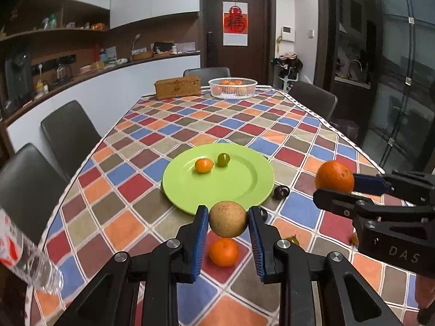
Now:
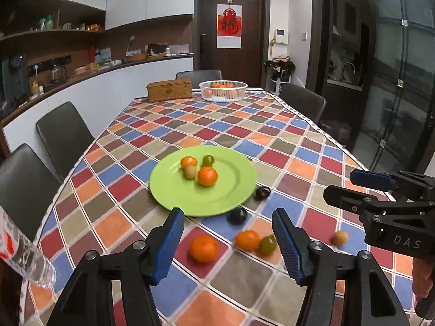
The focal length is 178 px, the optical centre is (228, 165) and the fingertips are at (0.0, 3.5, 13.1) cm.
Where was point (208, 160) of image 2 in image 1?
[224, 158]
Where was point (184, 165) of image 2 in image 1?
[197, 164]
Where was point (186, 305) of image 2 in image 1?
[206, 312]
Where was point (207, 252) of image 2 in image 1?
[227, 255]
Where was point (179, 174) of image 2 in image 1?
[193, 172]
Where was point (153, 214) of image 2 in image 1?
[167, 215]
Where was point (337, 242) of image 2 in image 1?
[355, 242]
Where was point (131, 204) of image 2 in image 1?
[143, 205]
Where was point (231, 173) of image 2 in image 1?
[247, 172]
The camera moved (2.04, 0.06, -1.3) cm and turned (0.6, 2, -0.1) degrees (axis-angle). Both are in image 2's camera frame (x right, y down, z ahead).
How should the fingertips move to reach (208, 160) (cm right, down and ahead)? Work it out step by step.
In image 1: (224, 158)
Lens distortion: too large to triangulate
Depth by eye ~ 38.1 cm
Right of the camera ~ -4.1 cm
Down from the camera ~ -1.1 cm
Offset = (right, down, depth) - fingertips = (-4.1, -1.1, 38.1) - (0.0, 3.5, 13.1) = (-4.1, -4.6, 25.0) cm
Between the fingers? no
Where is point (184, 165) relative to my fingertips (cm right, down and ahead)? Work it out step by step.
In image 1: (197, 164)
Lens distortion: small
With the camera's turn undone = (197, 164) rotated by (-0.6, -2, 0.1) degrees = (191, 166)
Shift in x = 191 - 184 = 7 px, too small to triangulate
Depth by eye ~ 36.2 cm
Right of the camera ~ -9.2 cm
Down from the camera ~ 0.0 cm
Offset = (right, down, depth) - fingertips = (-9.2, 0.0, 36.2) - (0.0, 3.5, 13.1) = (-9.2, -3.5, 23.1) cm
Between the fingers? no
